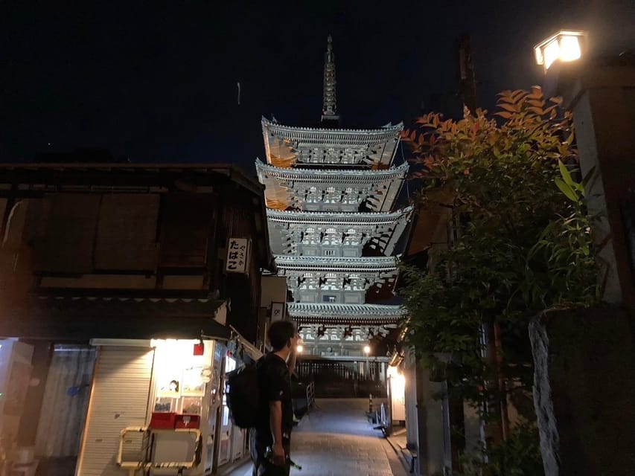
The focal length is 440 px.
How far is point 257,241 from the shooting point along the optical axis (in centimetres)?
1511

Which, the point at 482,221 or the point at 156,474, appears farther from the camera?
the point at 156,474

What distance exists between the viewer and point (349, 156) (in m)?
32.3

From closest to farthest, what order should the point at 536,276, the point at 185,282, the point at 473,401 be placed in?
the point at 536,276, the point at 473,401, the point at 185,282

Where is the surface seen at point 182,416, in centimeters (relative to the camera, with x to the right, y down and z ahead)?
(-266, 354, 877)

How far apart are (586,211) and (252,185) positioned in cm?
922

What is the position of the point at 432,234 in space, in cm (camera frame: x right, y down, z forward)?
(271, -8, 1040)

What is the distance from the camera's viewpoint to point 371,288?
3481 centimetres

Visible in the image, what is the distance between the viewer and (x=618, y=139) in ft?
9.41

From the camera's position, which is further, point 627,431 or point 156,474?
point 156,474

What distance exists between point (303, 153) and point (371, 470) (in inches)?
974

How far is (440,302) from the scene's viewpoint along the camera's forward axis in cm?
500

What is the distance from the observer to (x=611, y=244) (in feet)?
8.80

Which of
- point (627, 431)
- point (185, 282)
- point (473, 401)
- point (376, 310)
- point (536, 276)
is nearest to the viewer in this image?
point (627, 431)

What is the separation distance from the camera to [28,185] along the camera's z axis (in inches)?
429

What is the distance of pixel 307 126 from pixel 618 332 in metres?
29.8

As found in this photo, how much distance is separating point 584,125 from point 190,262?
8.71m

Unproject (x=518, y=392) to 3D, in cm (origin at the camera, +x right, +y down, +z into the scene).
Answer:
(222, 171, 490)

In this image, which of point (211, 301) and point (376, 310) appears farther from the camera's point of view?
point (376, 310)

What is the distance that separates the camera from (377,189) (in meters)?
31.3

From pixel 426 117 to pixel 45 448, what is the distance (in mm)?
9467

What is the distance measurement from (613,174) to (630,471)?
5.64 feet

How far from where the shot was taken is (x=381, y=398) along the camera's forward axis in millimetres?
28297
